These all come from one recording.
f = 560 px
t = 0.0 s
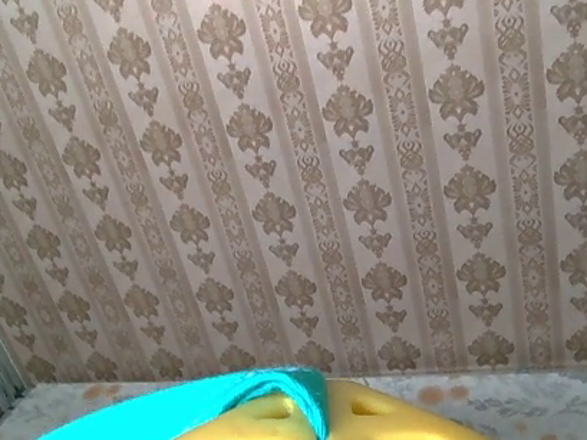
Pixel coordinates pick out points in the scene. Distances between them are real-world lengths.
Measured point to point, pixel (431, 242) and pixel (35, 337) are 772 mm apart.
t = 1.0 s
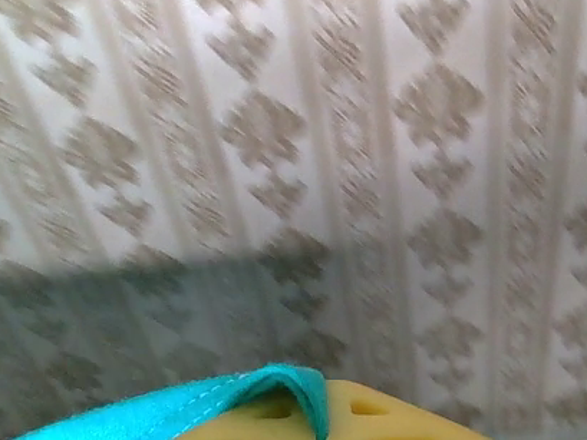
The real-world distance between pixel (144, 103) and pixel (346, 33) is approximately 169 mm.
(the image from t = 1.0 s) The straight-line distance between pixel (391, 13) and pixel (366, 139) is 104 mm.
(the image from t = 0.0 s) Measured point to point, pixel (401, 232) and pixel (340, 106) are 203 mm apart.
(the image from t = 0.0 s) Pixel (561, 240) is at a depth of 749 mm.
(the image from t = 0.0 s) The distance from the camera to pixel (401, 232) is 802 mm.
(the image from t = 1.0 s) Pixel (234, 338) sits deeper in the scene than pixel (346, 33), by 204 mm.
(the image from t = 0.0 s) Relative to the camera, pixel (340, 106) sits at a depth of 736 mm.
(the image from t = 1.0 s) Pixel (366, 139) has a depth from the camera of 455 mm.
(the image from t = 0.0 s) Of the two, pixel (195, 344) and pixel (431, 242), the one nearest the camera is pixel (431, 242).
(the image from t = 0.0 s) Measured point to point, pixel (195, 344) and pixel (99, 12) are 563 mm apart.
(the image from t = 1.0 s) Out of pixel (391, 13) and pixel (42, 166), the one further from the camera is pixel (42, 166).
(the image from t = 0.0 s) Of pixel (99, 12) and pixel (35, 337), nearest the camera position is pixel (99, 12).
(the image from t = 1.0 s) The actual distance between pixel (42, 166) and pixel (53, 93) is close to 74 mm.
